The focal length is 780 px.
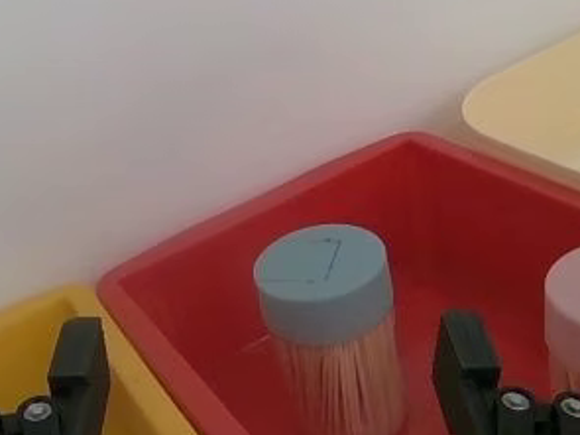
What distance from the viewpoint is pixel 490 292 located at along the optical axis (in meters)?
0.387

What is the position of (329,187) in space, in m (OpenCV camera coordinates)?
(0.019, -0.014, 0.385)

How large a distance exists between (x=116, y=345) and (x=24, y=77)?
113 millimetres

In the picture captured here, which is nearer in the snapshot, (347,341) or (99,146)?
(347,341)

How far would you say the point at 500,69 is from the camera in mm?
455

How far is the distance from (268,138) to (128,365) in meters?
0.144

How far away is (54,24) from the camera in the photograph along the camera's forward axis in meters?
0.310

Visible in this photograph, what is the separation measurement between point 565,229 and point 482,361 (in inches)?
7.43

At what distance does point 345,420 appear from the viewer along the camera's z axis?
12.17 inches

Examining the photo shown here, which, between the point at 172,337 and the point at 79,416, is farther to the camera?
the point at 172,337

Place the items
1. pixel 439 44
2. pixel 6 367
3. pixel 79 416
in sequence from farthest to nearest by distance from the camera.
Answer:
1. pixel 439 44
2. pixel 6 367
3. pixel 79 416

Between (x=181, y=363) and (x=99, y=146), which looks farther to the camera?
(x=99, y=146)

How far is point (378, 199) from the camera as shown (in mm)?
403

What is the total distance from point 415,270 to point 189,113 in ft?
0.494

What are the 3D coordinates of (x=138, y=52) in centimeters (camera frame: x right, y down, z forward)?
(-6.5, -7.1, 33.4)

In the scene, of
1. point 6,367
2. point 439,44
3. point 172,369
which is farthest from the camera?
point 439,44

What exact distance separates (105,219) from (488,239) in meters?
0.181

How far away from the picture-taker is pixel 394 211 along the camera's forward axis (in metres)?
0.410

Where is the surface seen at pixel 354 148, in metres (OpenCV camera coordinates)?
(0.034, -0.036, 0.418)

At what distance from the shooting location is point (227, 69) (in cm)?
36.0

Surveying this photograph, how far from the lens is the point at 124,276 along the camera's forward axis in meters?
0.341

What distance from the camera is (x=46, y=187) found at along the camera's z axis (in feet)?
1.075

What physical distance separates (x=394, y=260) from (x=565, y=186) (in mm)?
105
